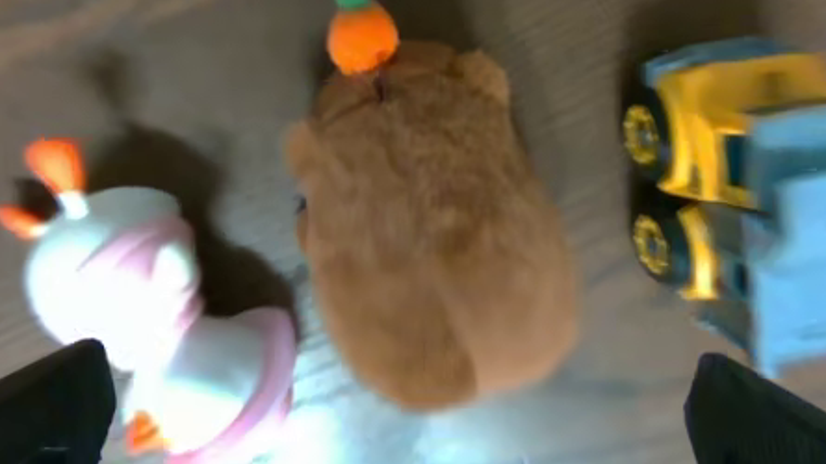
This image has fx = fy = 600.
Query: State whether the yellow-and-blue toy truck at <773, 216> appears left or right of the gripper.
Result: To line up with the yellow-and-blue toy truck at <773, 216>, the gripper must shift right.
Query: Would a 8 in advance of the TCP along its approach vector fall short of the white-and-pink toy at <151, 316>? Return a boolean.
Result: false
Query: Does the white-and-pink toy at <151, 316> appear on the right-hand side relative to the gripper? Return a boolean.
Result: false
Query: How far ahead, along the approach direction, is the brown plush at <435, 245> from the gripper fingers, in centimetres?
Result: Projected onto the approach axis, the distance from the fingertips to the brown plush at <435, 245> comes to 6.4 cm.
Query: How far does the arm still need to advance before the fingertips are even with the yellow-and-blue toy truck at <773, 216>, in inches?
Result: The forward offset of the yellow-and-blue toy truck at <773, 216> from the gripper's fingertips along the approach axis is 3.1 in.
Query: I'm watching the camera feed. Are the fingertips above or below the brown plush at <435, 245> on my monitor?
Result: The fingertips appear below the brown plush at <435, 245> in the picture.
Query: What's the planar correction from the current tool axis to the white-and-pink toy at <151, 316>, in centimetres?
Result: To line the gripper up with the white-and-pink toy at <151, 316> in its own frame, it should move 7.8 cm left and 4.9 cm down.
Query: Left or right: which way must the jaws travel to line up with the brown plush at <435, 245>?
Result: In this image, the brown plush at <435, 245> sits on the gripper's right.
